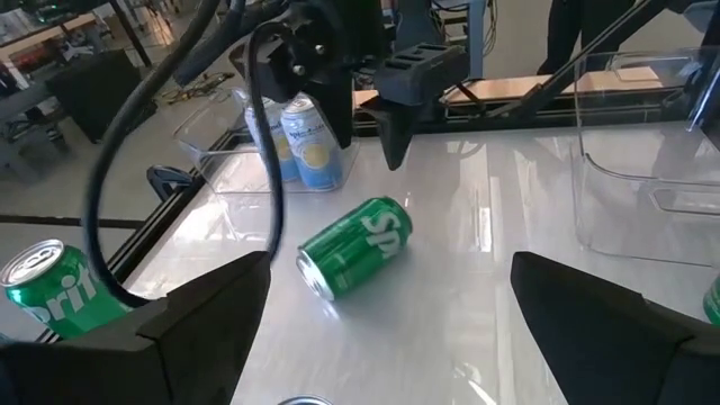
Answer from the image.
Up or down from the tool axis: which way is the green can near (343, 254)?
Down.
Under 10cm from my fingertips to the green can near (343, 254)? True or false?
False.
